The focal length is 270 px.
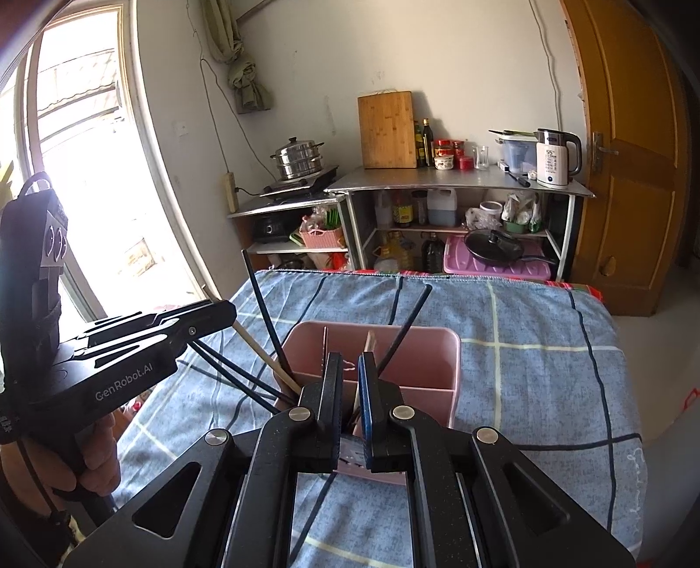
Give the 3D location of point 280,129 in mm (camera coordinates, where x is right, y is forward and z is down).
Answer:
(-438, 1469, -1059)

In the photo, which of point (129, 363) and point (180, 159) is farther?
point (180, 159)

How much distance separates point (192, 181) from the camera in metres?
1.16

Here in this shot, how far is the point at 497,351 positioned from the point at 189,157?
152.2 centimetres

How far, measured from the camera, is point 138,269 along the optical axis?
308.8 cm

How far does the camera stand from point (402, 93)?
109.8 centimetres

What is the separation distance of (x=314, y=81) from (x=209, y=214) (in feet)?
3.28

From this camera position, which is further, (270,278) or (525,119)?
(525,119)

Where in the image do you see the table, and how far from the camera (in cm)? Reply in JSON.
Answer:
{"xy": [525, 372], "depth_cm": 28.8}

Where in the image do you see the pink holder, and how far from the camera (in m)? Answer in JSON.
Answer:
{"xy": [438, 350], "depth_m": 0.216}

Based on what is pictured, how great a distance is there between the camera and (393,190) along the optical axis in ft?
4.50

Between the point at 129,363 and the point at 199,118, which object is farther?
the point at 199,118

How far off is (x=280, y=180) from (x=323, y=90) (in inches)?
24.45

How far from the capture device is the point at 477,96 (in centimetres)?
99.0

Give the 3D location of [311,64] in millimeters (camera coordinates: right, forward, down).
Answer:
(-217, 1147, -1350)

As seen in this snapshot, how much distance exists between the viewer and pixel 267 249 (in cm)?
152.9

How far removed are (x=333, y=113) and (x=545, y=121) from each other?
120.8cm

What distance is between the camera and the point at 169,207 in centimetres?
113.3

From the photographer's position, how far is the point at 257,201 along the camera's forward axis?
142.2cm
